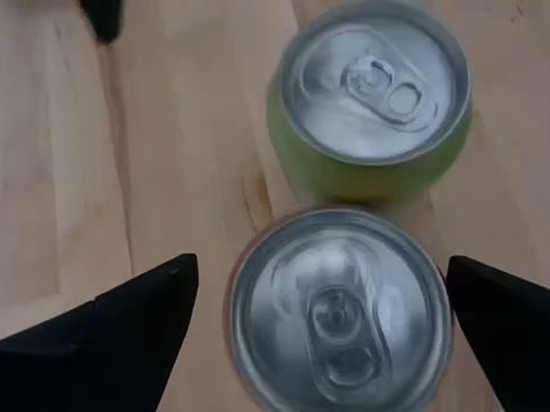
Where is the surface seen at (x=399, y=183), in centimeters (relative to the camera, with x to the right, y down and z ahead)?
(3.8, -0.7, 11.0)

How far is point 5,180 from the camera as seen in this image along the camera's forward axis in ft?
0.852

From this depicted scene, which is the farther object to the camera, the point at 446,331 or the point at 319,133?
the point at 319,133

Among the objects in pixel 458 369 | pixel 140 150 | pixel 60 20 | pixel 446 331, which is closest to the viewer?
pixel 446 331

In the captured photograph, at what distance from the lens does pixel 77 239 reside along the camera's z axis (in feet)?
0.791

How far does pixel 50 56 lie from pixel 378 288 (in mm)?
299

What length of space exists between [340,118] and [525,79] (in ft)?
0.618

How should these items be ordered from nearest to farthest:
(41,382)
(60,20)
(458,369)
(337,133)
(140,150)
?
(41,382), (337,133), (458,369), (140,150), (60,20)

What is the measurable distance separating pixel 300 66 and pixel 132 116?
0.178 meters

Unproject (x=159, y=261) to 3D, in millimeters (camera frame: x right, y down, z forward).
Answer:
(-70, 34, 229)

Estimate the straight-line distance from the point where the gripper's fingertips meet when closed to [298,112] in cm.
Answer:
4.9

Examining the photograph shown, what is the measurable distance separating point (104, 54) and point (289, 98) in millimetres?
219

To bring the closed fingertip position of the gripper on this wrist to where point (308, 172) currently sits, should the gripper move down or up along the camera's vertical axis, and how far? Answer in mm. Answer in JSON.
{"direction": "up", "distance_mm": 31}

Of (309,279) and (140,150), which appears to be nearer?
(309,279)

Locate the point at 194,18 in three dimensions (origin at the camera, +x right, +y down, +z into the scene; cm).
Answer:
(-5.8, -13.5, 27.1)

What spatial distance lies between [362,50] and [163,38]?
0.205 meters

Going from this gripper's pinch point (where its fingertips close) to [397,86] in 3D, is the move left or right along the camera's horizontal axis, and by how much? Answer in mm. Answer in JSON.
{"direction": "right", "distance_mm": 20}

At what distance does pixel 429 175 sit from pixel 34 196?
0.251 meters

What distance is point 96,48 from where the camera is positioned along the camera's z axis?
0.907ft

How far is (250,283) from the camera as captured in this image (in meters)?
0.097

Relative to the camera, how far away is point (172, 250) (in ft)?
0.755

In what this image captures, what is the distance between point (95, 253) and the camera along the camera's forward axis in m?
0.237

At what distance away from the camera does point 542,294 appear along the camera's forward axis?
0.076 m

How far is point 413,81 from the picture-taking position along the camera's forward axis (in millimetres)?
106

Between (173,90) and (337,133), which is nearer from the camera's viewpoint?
(337,133)

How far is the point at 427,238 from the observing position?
209 mm

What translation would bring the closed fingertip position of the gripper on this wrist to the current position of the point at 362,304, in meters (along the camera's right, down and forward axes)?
(0.006, 0.004, -0.018)
